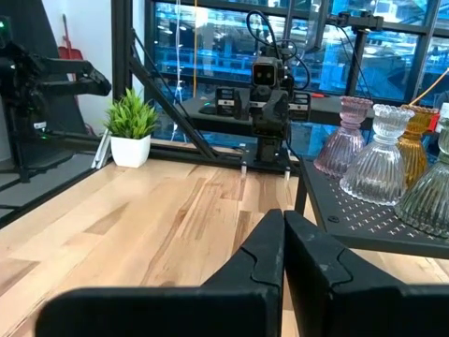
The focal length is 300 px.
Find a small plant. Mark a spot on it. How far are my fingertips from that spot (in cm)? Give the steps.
Where the fingertips would meet: pixel (287, 221), depth ≈ 10.9 cm
Small plant: pixel (131, 112), depth ≈ 66.0 cm
Forward = object depth − fingertip depth = 66.0 − 10.9 = 55.1 cm
Right of the fingertips ≈ -28.8 cm
Down from the fingertips ≈ -14.1 cm
Total distance = √(forward² + right² + down²) = √(55.1² + (-28.8)² + (-14.1)²) = 63.8 cm
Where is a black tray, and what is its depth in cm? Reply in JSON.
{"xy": [361, 223], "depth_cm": 25.3}
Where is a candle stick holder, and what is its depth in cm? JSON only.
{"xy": [344, 143], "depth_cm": 37.1}
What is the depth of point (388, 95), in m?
2.946
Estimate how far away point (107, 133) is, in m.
0.685
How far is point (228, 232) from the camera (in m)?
0.472
